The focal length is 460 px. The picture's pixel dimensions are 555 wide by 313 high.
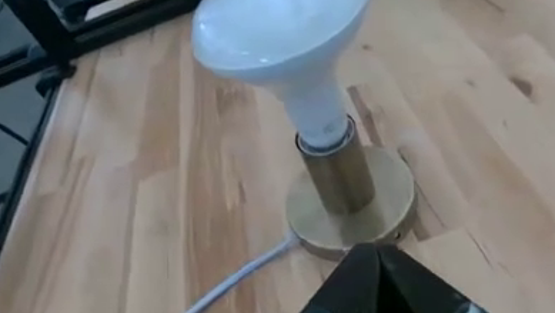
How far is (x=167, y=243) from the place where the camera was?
1.208 feet

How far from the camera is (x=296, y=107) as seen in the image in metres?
0.235

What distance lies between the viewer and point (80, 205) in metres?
0.438

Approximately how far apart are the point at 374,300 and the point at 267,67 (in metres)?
0.141

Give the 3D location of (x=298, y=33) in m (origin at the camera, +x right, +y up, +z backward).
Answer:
(0.010, 0.052, -0.198)

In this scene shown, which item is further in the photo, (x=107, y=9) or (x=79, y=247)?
(x=107, y=9)

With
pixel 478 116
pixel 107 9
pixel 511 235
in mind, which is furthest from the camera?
pixel 107 9

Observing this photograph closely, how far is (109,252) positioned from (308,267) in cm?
17.5

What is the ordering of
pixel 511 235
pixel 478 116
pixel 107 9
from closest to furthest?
1. pixel 511 235
2. pixel 478 116
3. pixel 107 9

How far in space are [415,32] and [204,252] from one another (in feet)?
0.934

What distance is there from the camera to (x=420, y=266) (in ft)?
0.281

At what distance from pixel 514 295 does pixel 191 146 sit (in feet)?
0.991

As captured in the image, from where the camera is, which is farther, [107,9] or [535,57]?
[107,9]

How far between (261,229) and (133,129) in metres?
0.218

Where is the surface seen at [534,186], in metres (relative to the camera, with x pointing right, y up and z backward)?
(0.169, -0.019, -0.284)

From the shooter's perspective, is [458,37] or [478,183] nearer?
[478,183]

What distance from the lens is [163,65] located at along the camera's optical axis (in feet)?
1.876

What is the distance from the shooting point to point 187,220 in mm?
376

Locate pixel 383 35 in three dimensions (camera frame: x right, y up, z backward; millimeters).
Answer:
(106, 121, -455)

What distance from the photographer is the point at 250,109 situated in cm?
44.5

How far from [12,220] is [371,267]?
45.9 centimetres

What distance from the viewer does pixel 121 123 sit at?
0.511 meters

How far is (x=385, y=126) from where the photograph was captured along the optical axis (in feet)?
1.212
